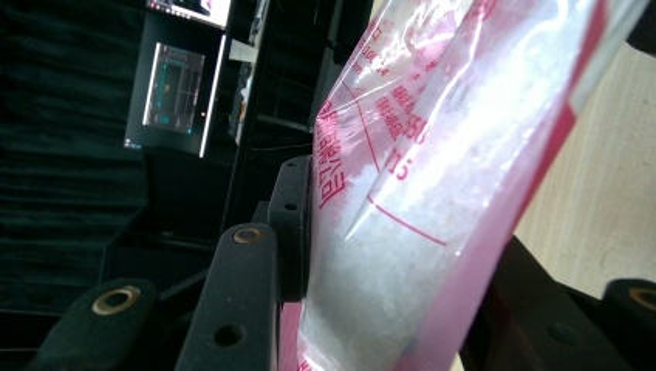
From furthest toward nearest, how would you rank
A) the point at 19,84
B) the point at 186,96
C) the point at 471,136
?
the point at 19,84 > the point at 186,96 > the point at 471,136

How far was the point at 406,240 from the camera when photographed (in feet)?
0.209

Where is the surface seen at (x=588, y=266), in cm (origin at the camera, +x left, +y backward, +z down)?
(-13.5, -17.3, 4.2)

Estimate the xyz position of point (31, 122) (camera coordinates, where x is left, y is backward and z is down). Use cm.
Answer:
(180.4, -203.0, -38.3)

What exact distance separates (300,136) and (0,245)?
2102mm

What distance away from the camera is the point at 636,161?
0.161m

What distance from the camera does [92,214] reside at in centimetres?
218.3

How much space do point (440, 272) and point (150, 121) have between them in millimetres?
1901

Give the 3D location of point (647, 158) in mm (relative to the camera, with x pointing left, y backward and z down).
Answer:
(-151, -157, -13)

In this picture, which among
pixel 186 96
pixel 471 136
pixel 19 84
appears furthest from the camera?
pixel 19 84

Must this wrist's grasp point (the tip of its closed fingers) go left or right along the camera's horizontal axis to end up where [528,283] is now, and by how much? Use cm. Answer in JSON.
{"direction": "right", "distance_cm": 2.7}

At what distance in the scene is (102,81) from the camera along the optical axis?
2031mm

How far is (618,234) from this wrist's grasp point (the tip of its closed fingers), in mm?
143

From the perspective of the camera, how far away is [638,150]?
16.1cm

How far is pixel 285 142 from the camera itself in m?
1.738

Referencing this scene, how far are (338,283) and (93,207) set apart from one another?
8.543 ft

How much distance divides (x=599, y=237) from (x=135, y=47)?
2.418m

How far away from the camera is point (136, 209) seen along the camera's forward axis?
220.8 centimetres

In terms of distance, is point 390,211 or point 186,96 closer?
point 390,211

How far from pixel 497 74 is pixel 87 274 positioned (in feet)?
9.229

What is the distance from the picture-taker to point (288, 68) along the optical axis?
5.643 ft

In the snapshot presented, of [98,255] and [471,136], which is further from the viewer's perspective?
[98,255]

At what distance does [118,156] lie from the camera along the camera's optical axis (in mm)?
2134

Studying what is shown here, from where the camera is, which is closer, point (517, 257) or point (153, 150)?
point (517, 257)

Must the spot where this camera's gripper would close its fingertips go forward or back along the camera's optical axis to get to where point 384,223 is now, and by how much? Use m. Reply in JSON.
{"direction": "back", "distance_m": 0.045}

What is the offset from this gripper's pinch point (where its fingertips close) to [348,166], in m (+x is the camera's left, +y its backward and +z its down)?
(0.004, 0.022, -0.007)

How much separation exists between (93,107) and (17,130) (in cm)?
46.6
